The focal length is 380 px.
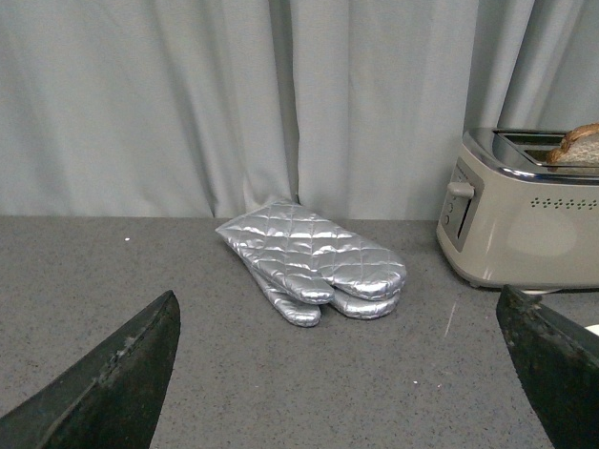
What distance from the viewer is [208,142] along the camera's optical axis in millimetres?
607

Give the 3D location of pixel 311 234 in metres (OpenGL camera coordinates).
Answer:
(0.018, -0.014, -0.574)

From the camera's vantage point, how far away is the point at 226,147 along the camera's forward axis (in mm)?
618

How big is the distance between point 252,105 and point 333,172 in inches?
6.45

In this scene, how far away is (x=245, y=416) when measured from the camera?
361 mm

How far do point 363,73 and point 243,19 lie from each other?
18.3 cm

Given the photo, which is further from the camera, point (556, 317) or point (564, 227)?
point (564, 227)

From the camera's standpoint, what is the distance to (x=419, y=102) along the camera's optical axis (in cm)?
56.7

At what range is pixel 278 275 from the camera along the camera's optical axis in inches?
18.88

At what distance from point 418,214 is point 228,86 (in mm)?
381

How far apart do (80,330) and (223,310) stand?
16.8 cm

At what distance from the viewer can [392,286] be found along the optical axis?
18.38 inches

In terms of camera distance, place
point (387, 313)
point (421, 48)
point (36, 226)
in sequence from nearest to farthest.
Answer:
point (387, 313) < point (421, 48) < point (36, 226)

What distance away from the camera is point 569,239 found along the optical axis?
465 millimetres

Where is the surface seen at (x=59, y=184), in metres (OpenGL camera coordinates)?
(-0.403, 0.067, -0.634)

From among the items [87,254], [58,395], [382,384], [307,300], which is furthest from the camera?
[87,254]

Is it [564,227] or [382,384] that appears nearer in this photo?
[382,384]

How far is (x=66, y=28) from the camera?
0.508m

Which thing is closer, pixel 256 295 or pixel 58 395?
pixel 58 395

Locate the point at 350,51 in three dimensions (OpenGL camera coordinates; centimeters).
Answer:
(7.2, 24.4, -53.6)

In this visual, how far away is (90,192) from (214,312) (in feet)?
1.116

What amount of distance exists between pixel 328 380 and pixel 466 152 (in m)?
0.333

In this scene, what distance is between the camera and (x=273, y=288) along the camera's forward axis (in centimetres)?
49.3
